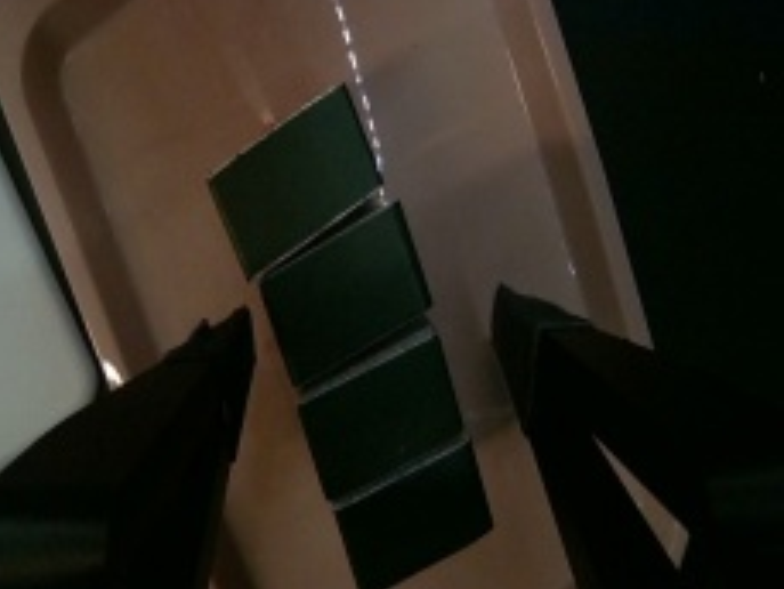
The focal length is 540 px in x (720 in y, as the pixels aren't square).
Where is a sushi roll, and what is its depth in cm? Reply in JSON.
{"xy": [354, 289], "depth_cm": 12.6}
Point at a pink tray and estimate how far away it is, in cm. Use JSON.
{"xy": [114, 32], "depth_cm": 16.1}
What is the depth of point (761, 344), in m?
0.181
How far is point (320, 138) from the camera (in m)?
0.126
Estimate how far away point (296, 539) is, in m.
0.173
